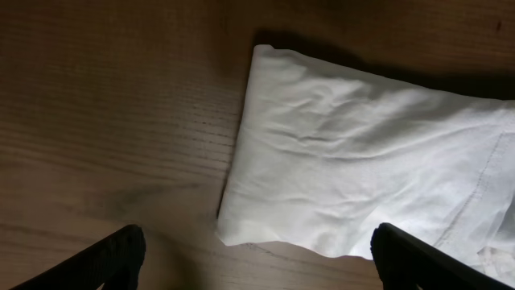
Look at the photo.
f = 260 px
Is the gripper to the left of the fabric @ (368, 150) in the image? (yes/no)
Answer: yes
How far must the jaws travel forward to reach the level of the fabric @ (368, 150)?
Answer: ~7.9 cm
